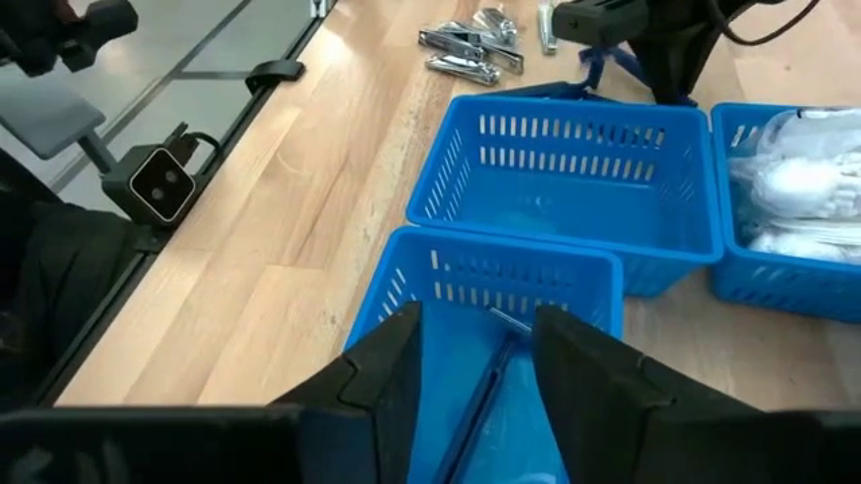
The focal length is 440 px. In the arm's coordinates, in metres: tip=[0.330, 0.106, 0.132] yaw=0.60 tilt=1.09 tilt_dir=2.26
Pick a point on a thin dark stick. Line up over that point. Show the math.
Thin dark stick: pixel (471, 405)
Where the gripper would land: (501, 452)
Error right in the picture ≈ -0.012 m
Error up in the picture ≈ 0.022 m
Picture right, in the arm's axes = (cos(yaw), sin(yaw)) = (cos(0.60), sin(0.60)) = (0.825, 0.565)
Picture up, in the arm's axes = (-sin(yaw), cos(yaw)) = (-0.565, 0.825)
Move = error right * picture right + error up * picture up = -0.012 * (0.825, 0.565) + 0.022 * (-0.565, 0.825) = (-0.022, 0.011) m
New position = tip + move = (0.330, 0.106) + (-0.022, 0.011) = (0.308, 0.117) m
Length of the move = sqrt((-0.022)^2 + 0.011^2) = 0.025 m
Lined up already (within 0.02 m)? 0.025 >= 0.02, so no
